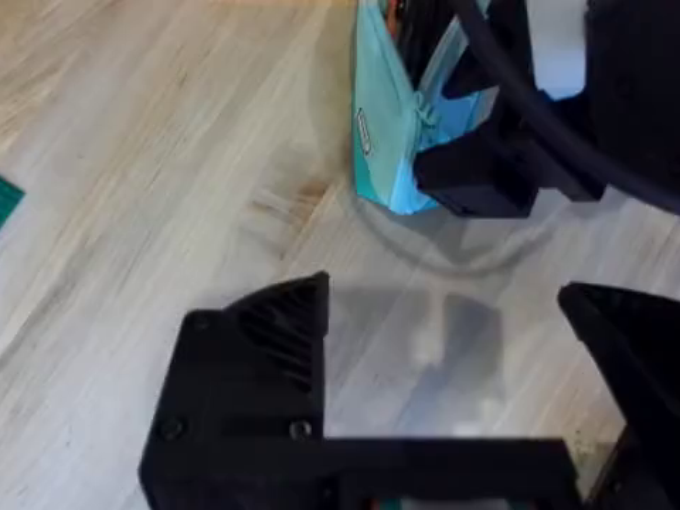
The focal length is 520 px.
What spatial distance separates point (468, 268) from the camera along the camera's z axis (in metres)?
0.404

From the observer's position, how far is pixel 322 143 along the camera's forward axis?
0.414 meters

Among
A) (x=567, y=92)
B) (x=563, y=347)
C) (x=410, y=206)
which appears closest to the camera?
(x=567, y=92)

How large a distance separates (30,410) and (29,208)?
152mm

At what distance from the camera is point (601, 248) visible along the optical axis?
41.1cm

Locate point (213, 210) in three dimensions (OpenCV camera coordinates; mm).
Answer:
(-99, -35, 402)

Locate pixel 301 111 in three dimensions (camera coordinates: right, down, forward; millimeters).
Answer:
(-31, -116, 417)

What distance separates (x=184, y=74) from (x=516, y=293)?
0.317 m

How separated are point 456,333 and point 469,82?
7.21 inches

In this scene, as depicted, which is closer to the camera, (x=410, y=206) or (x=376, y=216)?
(x=410, y=206)

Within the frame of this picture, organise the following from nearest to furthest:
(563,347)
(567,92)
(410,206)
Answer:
(567,92) < (410,206) < (563,347)

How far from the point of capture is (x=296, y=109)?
41.7 cm

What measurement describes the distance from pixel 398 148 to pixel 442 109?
3.8cm

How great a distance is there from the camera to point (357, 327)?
39.4 cm

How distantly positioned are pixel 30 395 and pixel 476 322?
1.111 feet

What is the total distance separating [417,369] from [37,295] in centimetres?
29.3

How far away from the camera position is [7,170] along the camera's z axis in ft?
1.315

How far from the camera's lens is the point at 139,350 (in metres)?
0.384

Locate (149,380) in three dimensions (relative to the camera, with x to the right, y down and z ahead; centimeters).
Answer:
(-14.2, 9.4, 38.2)

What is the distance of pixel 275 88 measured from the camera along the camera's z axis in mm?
419

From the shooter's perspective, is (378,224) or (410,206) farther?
(378,224)

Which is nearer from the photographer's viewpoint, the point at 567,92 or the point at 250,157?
the point at 567,92

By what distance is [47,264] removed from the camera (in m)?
0.391
